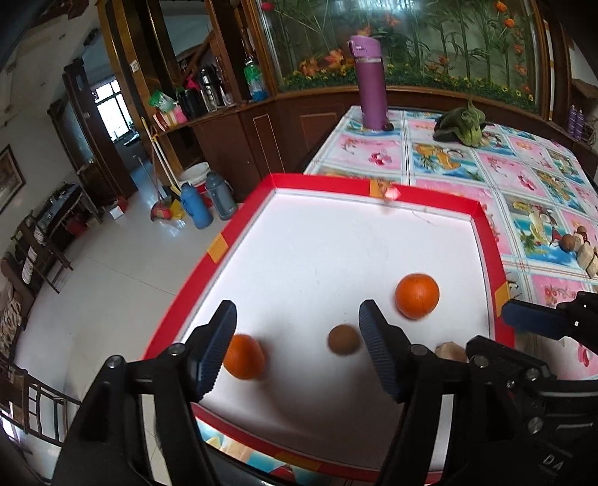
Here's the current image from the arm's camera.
The spot at pixel [360, 406] closer than the spot at pixel [311, 68]? Answer: yes
Estimate the distance from the camera to the spot at pixel [395, 413]. I need it in metres. Answer: 0.106
Need depth of the spot at pixel [257, 255] from the camera. I need it in metres. Answer: 0.217
For the spot at pixel [477, 153] and the spot at pixel [200, 108], which is farther from the camera? Answer: spot at pixel [200, 108]
Determine the distance from the spot at pixel [176, 245] to the spot at pixel [477, 153]. I need it in metres. Answer: 1.715
